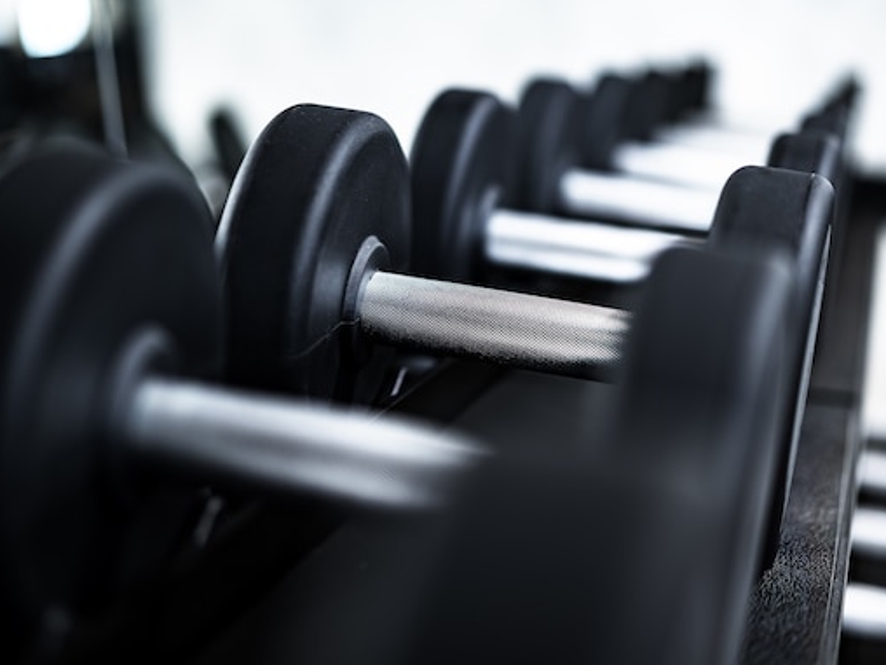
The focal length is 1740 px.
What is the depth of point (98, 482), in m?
0.66
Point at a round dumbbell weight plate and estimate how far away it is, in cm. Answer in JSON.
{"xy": [311, 252], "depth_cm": 76.7}
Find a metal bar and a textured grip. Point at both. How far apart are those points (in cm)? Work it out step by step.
Metal bar: at (295, 444), depth ~ 65.7 cm
Textured grip: at (492, 325), depth ~ 78.6 cm
Difference across the image ~ 8.8 cm
Depth difference = 78.6 - 65.7 = 12.9 cm
Total distance = sqrt(difference across the image**2 + depth difference**2) = sqrt(8.8**2 + 12.9**2) = 15.6 cm
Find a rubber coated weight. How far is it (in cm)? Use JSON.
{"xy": [810, 266], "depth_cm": 69.7}
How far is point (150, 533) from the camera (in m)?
0.70
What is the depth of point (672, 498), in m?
0.53
